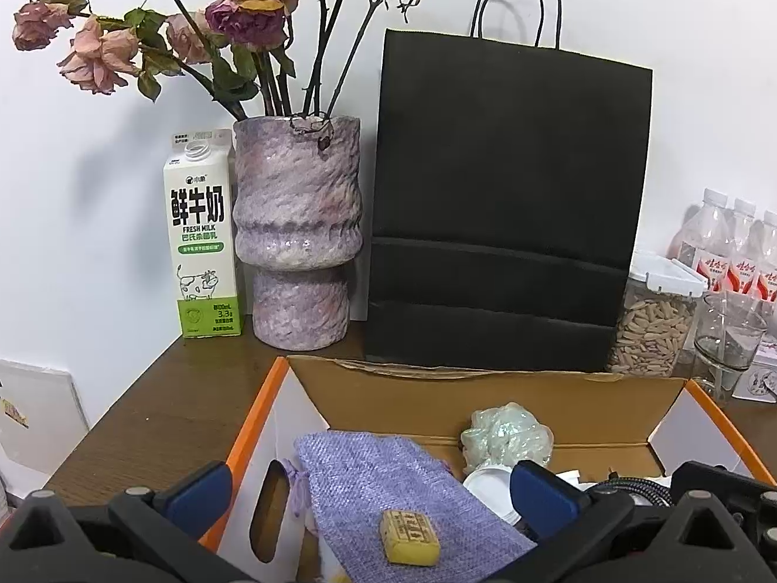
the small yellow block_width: 2.5 centimeters
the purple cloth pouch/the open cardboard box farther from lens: the open cardboard box
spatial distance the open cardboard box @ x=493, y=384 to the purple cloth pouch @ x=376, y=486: 12.8 centimeters
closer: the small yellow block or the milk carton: the small yellow block
